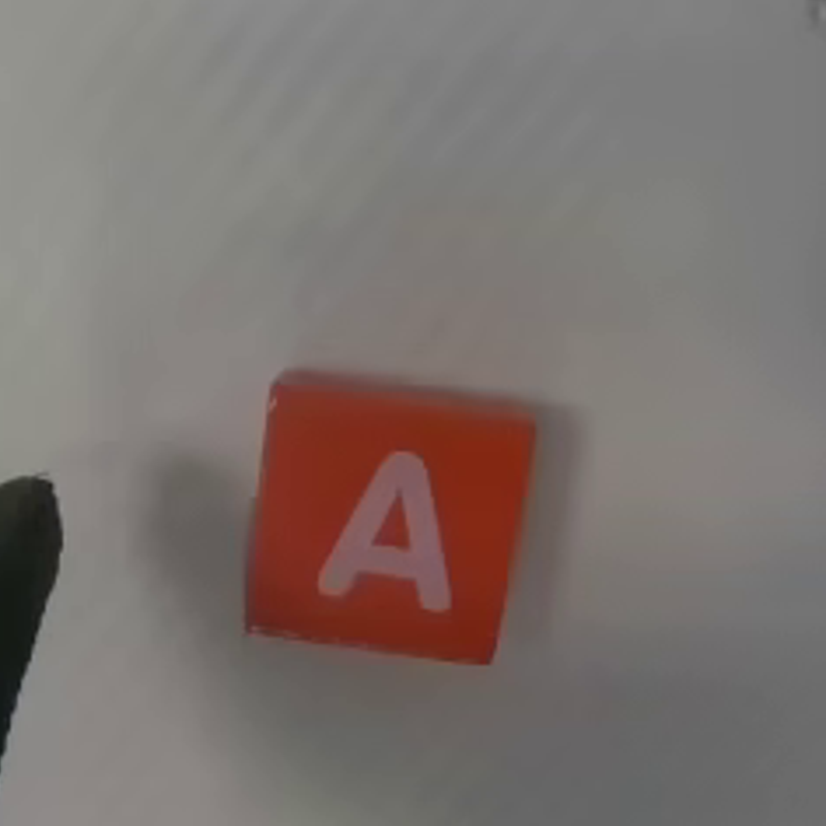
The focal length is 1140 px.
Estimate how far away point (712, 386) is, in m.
0.14
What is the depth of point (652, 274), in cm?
13.6
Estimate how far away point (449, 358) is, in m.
0.14
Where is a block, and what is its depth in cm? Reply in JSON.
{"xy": [390, 519], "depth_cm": 12.9}
